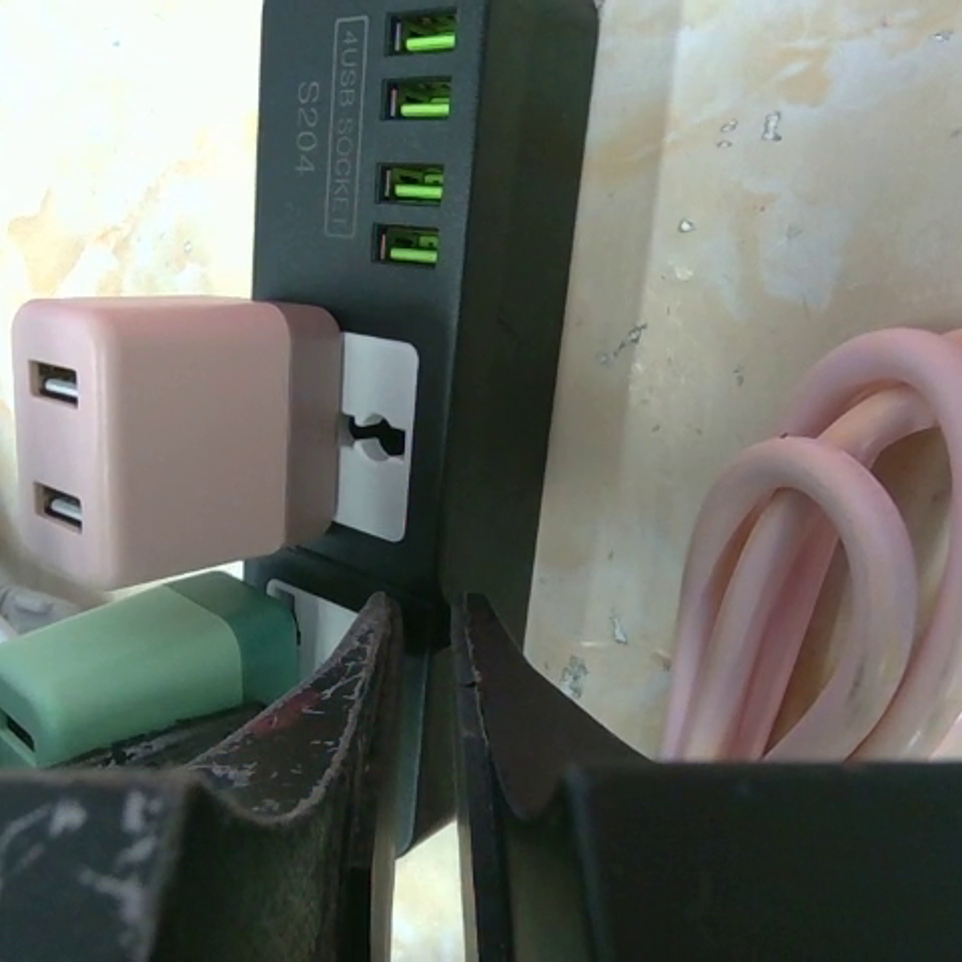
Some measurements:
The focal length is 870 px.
If the image were flipped top to bottom before planning, on which side, right or left, would the plug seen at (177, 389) appear?
=> left
To slip past the plug without contact, should the gripper travel along the right or left part of the frame?
=> right
